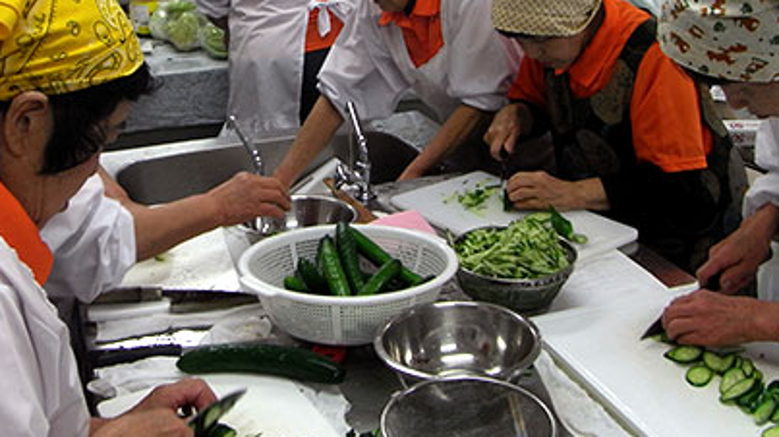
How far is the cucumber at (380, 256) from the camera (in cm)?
183.0
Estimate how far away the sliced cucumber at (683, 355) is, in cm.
160.4
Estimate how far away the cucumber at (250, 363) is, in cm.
159.8
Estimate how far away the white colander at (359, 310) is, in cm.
163.5
